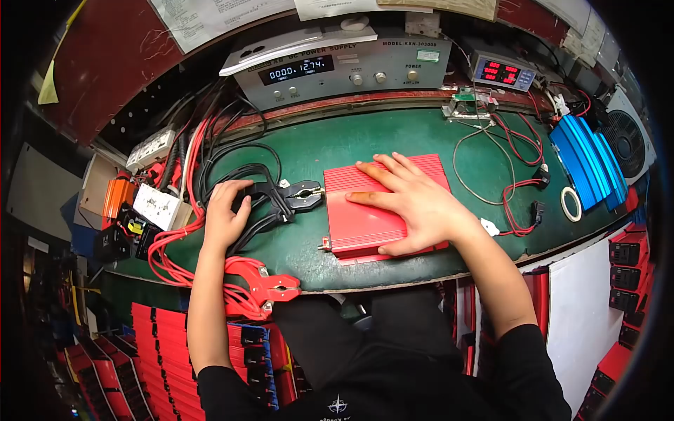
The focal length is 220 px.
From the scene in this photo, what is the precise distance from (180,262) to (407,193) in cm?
49.8

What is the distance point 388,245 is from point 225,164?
43.4cm

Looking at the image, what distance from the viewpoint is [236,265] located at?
14.71 inches

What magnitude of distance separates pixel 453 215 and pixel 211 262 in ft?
1.276

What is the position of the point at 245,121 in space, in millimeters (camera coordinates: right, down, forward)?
(-208, -220, 449)

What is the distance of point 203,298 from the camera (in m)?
0.300

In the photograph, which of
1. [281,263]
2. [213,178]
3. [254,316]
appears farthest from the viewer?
[213,178]

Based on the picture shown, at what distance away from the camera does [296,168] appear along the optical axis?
444 millimetres

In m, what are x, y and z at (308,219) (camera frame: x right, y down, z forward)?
(-0.045, 0.011, 0.407)

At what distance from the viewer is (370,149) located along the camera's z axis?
1.422 ft

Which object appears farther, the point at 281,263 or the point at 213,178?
the point at 213,178

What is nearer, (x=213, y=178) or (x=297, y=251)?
(x=297, y=251)

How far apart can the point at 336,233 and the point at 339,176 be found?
3.67 inches

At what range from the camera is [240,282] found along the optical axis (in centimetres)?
38.2

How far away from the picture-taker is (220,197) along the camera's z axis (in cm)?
35.7

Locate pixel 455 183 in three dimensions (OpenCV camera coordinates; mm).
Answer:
(245, -61, 380)

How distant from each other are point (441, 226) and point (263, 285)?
0.301 meters

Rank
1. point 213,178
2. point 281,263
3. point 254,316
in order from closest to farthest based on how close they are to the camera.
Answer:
1. point 254,316
2. point 281,263
3. point 213,178

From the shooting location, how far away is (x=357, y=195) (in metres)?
0.319

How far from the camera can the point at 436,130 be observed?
424 mm

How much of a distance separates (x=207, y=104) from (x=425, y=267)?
0.707 meters

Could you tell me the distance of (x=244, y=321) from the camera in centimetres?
69.5
